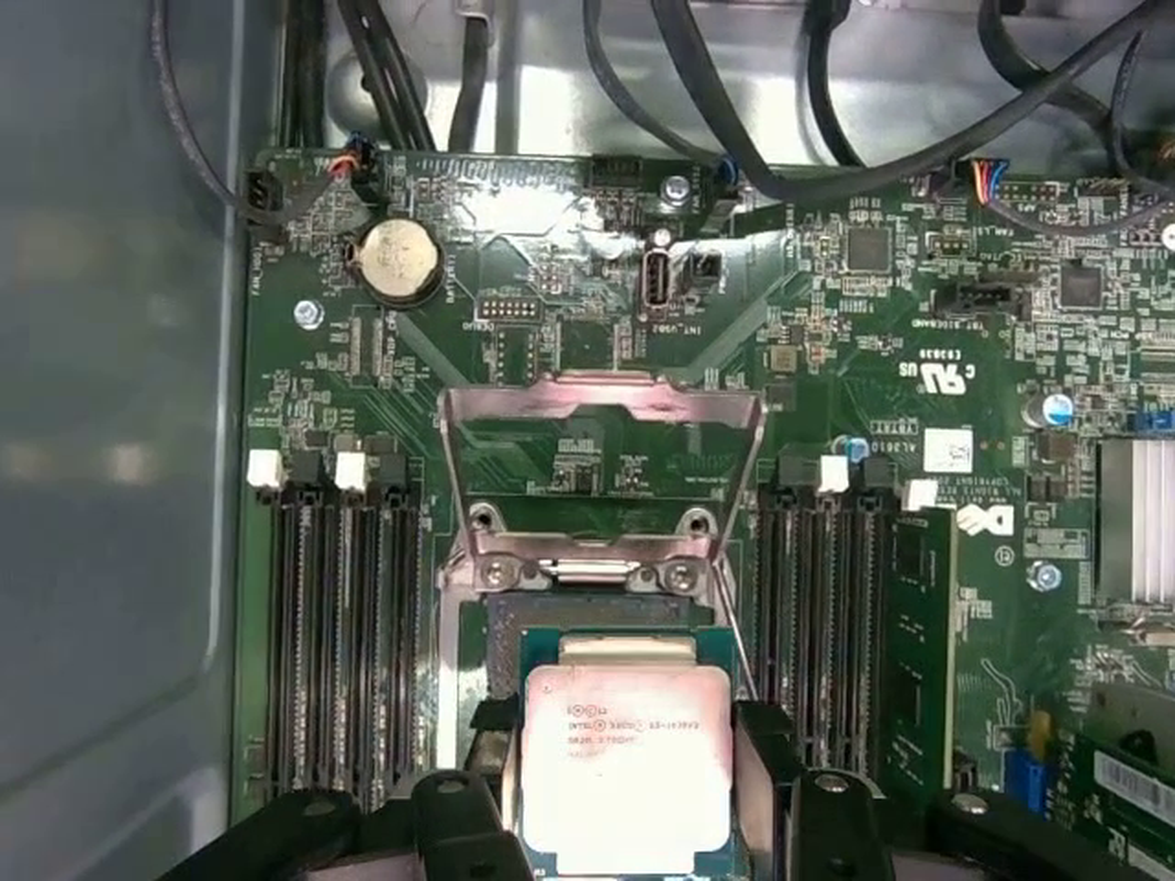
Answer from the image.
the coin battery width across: 0.8 inches.
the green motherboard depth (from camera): 7.5 inches.
